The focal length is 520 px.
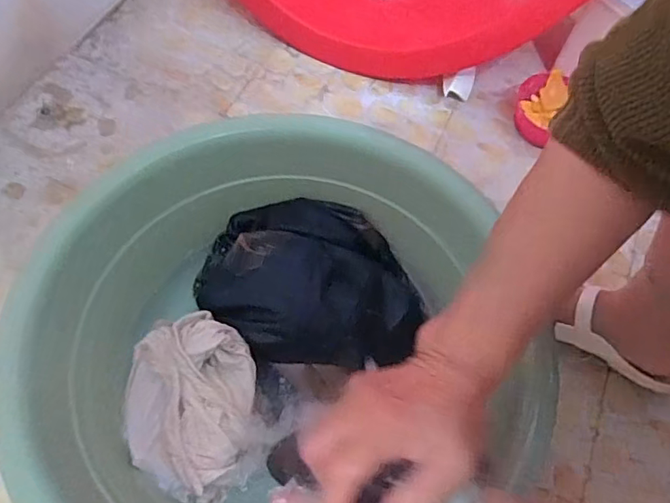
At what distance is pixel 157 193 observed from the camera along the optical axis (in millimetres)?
531

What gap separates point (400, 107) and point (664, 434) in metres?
0.55

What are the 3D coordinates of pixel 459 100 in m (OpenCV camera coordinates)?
(0.189, -0.228, 0.796)

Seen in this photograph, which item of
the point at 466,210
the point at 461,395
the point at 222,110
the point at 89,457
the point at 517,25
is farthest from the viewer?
the point at 222,110

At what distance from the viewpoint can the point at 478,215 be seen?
525mm

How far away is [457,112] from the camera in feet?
2.59

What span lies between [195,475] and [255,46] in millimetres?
641

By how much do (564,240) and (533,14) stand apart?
474 mm

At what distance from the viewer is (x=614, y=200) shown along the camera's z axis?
1.067 feet

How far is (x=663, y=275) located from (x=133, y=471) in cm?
53.6

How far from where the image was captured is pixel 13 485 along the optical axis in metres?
0.37

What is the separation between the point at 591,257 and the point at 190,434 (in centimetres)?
38.6

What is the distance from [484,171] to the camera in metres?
0.74

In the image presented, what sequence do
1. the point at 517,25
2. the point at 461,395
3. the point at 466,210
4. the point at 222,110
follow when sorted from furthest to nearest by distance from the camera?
the point at 222,110 > the point at 517,25 > the point at 466,210 > the point at 461,395

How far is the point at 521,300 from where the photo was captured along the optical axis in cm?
33.6

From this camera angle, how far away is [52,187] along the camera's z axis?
0.70 m

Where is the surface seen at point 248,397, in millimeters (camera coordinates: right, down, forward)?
(-86, 147, 516)

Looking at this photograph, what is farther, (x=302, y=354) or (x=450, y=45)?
(x=450, y=45)

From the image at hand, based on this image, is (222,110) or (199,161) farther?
(222,110)

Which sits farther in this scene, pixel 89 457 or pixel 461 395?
pixel 89 457

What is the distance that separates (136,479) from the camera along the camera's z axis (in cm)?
48.2

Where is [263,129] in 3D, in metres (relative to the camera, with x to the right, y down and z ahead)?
(-0.074, -0.126, 0.543)

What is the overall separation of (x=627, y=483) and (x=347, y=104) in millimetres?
606
